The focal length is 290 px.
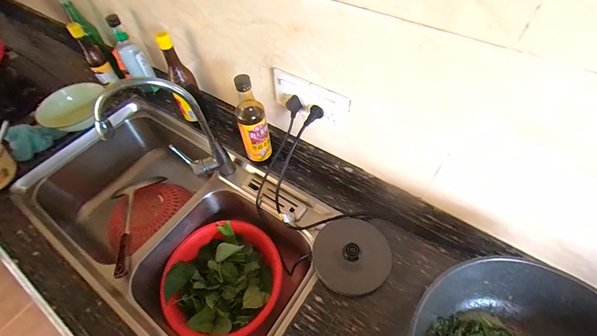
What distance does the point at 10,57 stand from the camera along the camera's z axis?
1.107 metres

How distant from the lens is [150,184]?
2.852 feet

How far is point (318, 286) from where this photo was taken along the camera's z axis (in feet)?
1.873

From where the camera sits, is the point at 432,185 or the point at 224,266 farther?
the point at 224,266

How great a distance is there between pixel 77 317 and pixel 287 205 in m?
0.469

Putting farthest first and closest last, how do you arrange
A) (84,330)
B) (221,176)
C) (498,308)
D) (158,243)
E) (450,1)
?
(221,176)
(158,243)
(84,330)
(498,308)
(450,1)

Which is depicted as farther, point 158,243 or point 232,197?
point 232,197

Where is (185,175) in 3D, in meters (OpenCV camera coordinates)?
(-0.436, 0.030, 1.111)

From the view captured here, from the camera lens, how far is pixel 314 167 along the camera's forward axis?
73.5cm

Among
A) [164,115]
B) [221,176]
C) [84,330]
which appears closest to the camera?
[84,330]

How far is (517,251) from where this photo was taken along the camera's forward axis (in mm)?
532

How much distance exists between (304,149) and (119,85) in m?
0.409

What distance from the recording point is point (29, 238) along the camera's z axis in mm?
657

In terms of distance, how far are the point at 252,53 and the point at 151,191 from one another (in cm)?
52.1

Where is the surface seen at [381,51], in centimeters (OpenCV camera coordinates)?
(12.3, -17.2, 42.7)

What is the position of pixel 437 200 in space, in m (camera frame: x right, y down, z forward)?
(0.279, 0.065, 0.577)

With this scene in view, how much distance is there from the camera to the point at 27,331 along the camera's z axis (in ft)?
4.034

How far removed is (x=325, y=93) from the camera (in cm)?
55.6

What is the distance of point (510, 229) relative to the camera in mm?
520

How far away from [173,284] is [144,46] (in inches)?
27.95

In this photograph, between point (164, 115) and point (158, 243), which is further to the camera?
point (164, 115)

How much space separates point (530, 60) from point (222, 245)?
2.307 feet

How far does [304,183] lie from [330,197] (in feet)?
0.249
